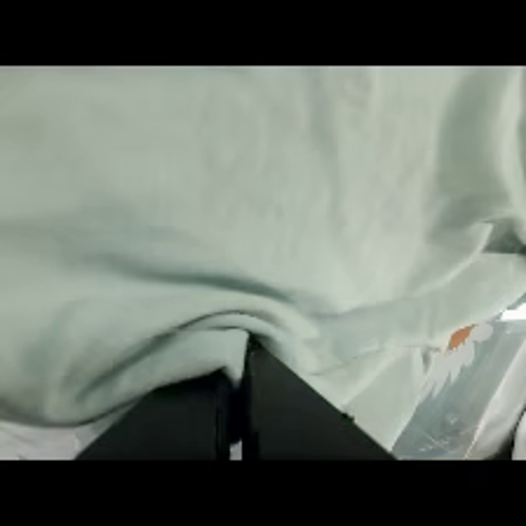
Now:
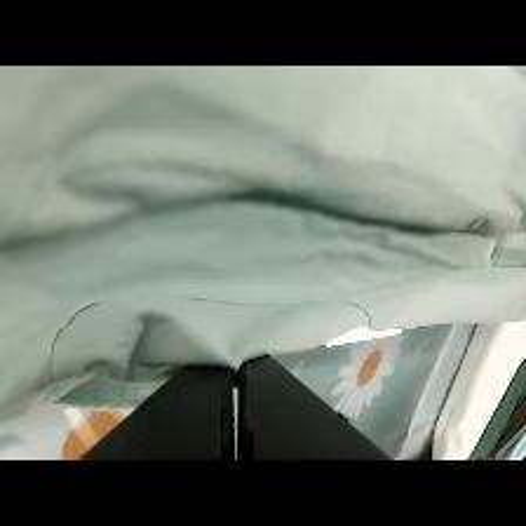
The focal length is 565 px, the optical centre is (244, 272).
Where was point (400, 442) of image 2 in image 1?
[475, 438]
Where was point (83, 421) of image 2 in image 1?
out of view
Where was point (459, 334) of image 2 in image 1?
out of view
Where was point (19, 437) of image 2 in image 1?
out of view
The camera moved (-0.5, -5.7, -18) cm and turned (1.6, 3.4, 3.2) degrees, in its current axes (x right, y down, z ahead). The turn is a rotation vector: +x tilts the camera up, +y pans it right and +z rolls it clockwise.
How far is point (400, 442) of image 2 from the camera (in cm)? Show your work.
In image 1: (475, 438)
Lens distortion: small
Without the rotation = (475, 438) rotated by (-1.6, -3.4, -3.2) degrees = (448, 439)
Parallax in x = 448 − 400 = 48 px
Pixels from centre = 448 − 244 = 204 px
Depth = (focal length × move right − pixels from centre × move ahead) ÷ parallax = (565 × (-0.5) − 204 × (-18)) ÷ 48 = (-282.5 − (-3672)) ÷ 48 = 3389.5 ÷ 48 = 70.6 cm
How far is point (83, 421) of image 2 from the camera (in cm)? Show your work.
In image 1: out of view, so can't triangulate
Depth ≈ 29.7 cm
